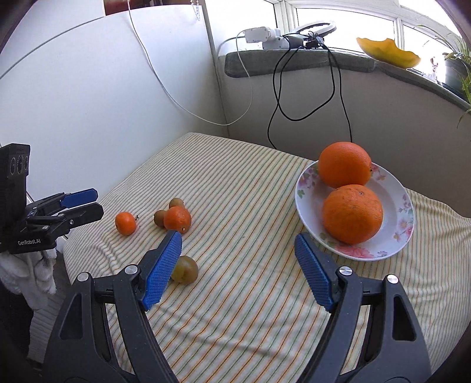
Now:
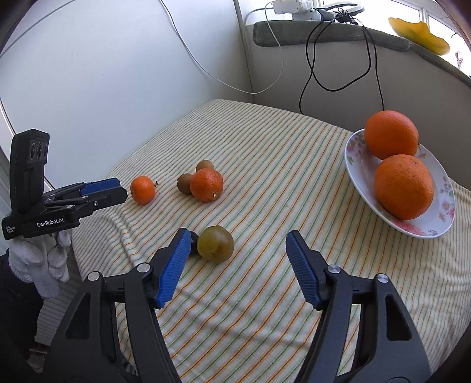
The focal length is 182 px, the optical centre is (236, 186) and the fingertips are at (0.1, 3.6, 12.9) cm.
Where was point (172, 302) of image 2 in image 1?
[153, 316]
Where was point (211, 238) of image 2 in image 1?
[179, 265]
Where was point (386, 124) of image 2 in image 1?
[336, 157]
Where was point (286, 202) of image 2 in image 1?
[243, 233]
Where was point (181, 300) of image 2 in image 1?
[159, 314]
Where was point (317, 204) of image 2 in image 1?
[270, 234]
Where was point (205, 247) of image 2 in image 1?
[174, 272]
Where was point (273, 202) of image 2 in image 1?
[233, 234]
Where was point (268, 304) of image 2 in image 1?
[227, 317]
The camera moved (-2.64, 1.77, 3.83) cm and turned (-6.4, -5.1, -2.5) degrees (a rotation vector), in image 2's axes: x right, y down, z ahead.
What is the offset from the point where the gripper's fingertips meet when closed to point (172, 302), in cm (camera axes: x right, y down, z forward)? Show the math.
In image 1: (153, 316)
Lens distortion: too large to triangulate
Depth by eye ≈ 13.2 cm
Right of the camera ≈ -5.8 cm
Down from the camera ≈ 10.4 cm
From the fingertips = (right, down, depth) − fingertips = (-5.8, 10.4, 13.2) − (0.1, 3.6, 12.9) = (-5.9, 6.8, 0.3) cm
Is that point where the fingertips would close? no
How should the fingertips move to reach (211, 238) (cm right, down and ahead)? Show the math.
In image 1: (179, 265)
Lens distortion: too large to triangulate
Depth by eye ≈ 14.2 cm
Right of the camera ≈ -2.0 cm
Down from the camera ≈ 4.2 cm
From the fingertips = (right, down, depth) − fingertips = (-2.0, 4.2, 14.2) − (0.1, 3.6, 12.9) = (-2.1, 0.6, 1.3) cm
Is that point where the fingertips would close? maybe
